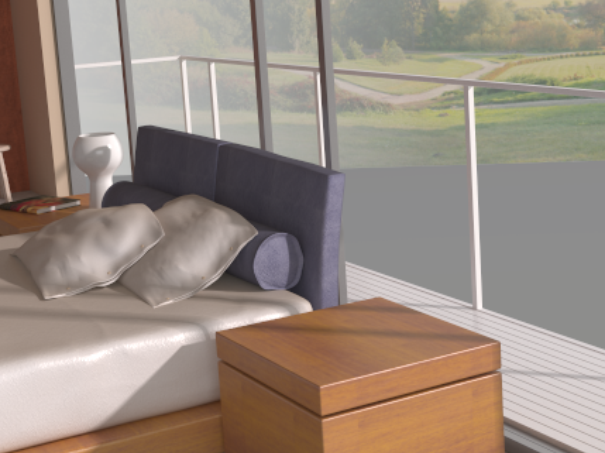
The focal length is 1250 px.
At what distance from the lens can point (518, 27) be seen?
23471mm

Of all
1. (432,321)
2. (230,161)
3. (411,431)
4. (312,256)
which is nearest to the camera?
(411,431)

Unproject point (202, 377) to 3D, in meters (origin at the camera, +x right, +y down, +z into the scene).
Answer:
(-0.29, 0.45, 3.77)

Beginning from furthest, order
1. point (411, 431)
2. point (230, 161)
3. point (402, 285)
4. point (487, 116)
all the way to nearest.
point (487, 116) → point (402, 285) → point (230, 161) → point (411, 431)

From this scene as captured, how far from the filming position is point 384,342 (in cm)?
344

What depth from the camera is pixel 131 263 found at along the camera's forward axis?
4.25 metres

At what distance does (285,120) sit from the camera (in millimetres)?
24754

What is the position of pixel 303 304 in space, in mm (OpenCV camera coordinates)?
(6, 242, 3931)

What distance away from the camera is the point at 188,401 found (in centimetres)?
376

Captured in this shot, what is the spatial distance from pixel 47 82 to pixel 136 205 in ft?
10.8

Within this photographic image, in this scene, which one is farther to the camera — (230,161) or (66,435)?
(230,161)

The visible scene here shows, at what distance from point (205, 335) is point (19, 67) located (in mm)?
4721

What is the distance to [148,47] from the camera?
25.0 m

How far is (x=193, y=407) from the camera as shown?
12.5ft

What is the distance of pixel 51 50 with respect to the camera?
24.8 feet

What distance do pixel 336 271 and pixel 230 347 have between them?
589 millimetres

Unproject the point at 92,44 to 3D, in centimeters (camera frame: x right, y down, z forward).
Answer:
(-416, -362, 2522)

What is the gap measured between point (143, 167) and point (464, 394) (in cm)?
240

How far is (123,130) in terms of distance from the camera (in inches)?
1003

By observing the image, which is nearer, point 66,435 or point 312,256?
point 66,435

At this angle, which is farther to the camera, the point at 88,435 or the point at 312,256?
the point at 312,256

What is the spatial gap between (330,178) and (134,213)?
0.79 m

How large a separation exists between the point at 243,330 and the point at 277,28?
21.2 metres
